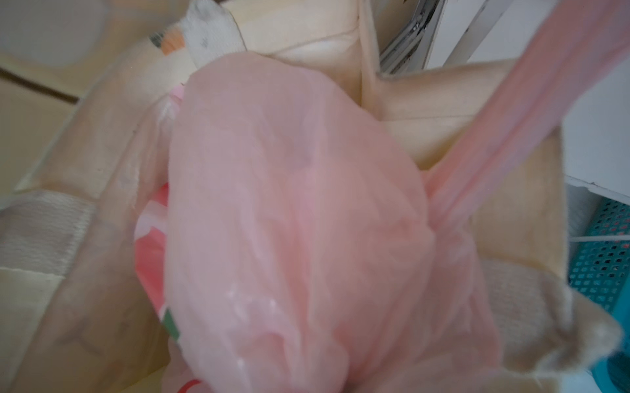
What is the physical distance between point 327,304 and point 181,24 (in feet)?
0.524

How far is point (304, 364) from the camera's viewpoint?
0.066 metres

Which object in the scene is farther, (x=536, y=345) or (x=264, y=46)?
(x=264, y=46)

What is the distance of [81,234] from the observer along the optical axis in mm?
112

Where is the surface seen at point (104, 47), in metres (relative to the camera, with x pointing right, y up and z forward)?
(-0.119, 0.079, 0.124)

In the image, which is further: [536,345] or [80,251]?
[80,251]

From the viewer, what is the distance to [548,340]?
7.8 cm

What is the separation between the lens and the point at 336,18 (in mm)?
116

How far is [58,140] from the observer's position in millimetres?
110

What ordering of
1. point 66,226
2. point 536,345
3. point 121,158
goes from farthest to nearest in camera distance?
point 121,158 → point 66,226 → point 536,345

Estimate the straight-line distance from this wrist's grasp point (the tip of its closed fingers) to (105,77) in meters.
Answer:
0.162

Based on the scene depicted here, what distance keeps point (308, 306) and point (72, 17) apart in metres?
0.176

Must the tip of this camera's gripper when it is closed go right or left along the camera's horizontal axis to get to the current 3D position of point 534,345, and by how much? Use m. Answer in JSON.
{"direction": "right", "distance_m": 0.081}

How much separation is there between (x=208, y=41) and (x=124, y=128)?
0.068 meters

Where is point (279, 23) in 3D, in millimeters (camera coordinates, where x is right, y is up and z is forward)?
(-19, 89, 120)

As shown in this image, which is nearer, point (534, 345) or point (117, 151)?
point (534, 345)

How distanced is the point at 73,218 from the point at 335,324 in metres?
0.135

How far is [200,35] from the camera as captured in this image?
0.127 meters

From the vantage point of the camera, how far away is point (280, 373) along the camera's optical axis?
7.2 cm

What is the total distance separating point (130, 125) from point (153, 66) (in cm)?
3.5

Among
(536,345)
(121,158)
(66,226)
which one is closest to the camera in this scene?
(536,345)

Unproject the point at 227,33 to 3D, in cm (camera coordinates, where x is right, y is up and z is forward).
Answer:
(-4.9, 8.7, 12.5)

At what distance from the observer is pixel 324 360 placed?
6.7 centimetres

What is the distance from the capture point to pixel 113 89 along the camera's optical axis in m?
0.122

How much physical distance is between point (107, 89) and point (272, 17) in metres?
0.099

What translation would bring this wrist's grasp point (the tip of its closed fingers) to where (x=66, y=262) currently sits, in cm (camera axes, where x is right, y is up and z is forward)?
(-12.2, 2.0, 1.4)
